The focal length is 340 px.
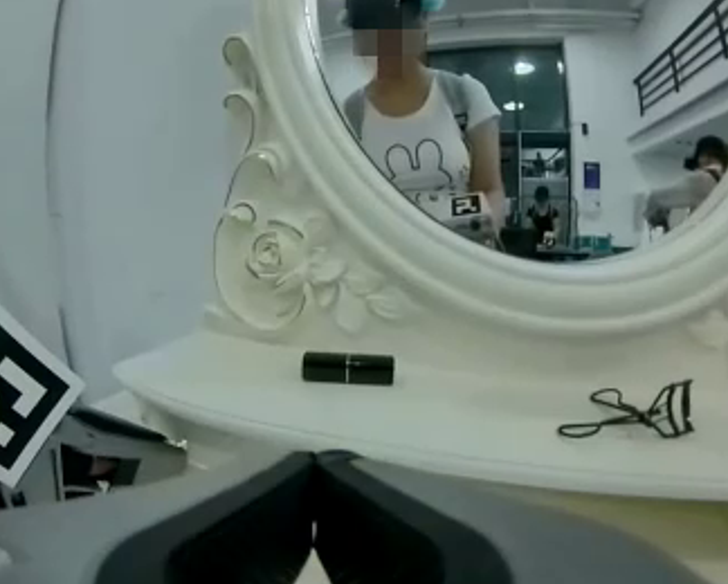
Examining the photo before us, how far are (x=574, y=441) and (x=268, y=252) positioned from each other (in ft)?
0.924

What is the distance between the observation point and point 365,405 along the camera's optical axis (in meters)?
0.239

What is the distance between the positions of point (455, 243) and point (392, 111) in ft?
0.431

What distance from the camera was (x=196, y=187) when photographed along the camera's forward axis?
38.5 centimetres

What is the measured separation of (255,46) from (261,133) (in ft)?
0.294

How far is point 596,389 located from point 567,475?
0.109 meters

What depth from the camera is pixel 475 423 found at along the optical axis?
0.720 feet

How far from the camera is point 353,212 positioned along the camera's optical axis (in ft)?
0.920

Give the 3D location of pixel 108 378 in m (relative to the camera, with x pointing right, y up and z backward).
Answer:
(-0.491, -0.176, -0.541)

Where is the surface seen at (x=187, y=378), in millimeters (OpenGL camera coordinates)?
(-147, -75, -258)

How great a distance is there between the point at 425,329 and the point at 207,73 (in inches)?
15.65

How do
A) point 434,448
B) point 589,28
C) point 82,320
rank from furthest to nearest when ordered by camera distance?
1. point 82,320
2. point 589,28
3. point 434,448

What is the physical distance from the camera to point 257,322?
0.345 meters

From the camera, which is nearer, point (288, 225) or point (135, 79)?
point (288, 225)

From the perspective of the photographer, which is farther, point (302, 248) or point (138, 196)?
point (138, 196)

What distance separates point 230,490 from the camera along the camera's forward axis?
0.236 feet

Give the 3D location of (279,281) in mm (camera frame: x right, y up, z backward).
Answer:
(-79, 9, -310)

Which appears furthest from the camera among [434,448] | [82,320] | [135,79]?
[82,320]

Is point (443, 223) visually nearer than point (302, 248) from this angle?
Yes

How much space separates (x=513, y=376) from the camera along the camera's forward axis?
274 millimetres

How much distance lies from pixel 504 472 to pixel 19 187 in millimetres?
858

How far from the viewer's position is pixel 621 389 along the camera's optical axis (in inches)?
9.35

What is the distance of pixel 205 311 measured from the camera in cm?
36.8
